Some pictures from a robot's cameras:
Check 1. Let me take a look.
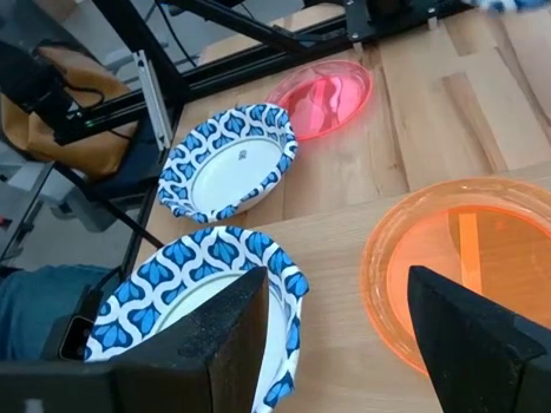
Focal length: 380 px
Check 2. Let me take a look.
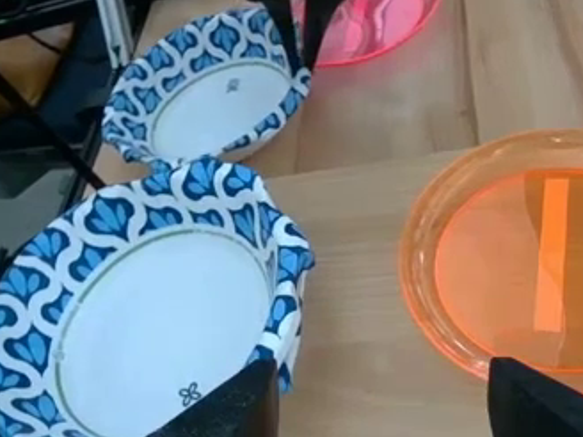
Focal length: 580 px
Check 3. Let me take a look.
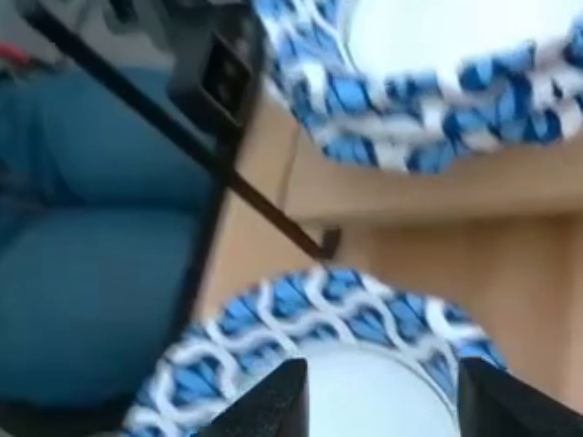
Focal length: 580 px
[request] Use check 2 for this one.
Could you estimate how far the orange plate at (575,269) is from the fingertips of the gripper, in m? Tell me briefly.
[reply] Approximately 0.209 m.
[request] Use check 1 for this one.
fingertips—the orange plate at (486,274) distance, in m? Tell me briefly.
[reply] It measures 0.192 m.
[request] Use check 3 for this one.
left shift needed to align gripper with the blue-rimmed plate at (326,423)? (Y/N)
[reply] Y
